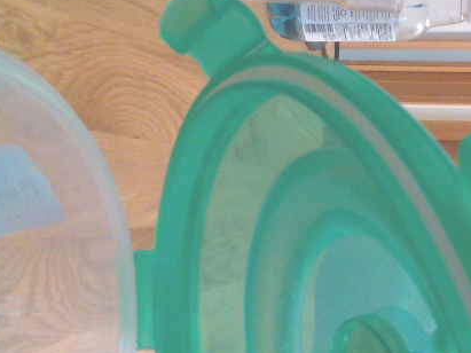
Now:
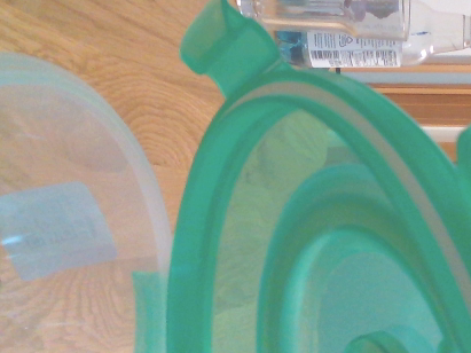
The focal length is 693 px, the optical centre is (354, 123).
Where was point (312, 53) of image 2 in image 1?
[305, 26]
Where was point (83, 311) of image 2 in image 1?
[53, 287]
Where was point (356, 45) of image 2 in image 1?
[351, 18]
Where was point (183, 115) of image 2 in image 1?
[165, 87]
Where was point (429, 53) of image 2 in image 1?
[425, 27]
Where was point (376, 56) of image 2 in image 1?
[371, 30]
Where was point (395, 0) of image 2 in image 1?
out of view
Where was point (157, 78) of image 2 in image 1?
[135, 48]
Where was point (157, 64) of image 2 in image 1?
[135, 34]
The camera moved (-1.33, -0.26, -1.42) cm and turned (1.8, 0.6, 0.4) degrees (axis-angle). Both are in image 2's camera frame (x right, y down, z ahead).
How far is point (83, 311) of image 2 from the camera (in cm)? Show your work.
Match in image 1: (53, 287)
Lens distortion: small
Without the rotation = (53, 287) rotated by (-1.8, -0.6, -0.4) degrees = (43, 313)
Shift in x = 43 - 83 = -40 px
Pixels from centre = 43 - 354 = -311 px
Depth = (focal length * move right - pixels from centre * move ahead) / shift = (693 * (-1.33) - (-311) * (-1.42)) / (-40) = (-921.69 - 441.62) / (-40) = -1363.31 / (-40) = 34.1 cm
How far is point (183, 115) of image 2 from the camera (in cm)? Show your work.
Match in image 1: (165, 87)
Lens distortion: small
Without the rotation = (165, 87) rotated by (-1.8, -0.6, -0.4) degrees = (157, 110)
Shift in x = 157 - 183 = -26 px
Pixels from centre = 157 - 354 = -197 px
Depth = (focal length * move right - pixels from centre * move ahead) / shift = (693 * (-1.33) - (-197) * (-1.42)) / (-26) = (-921.69 - 279.74) / (-26) = -1201.43 / (-26) = 46.2 cm
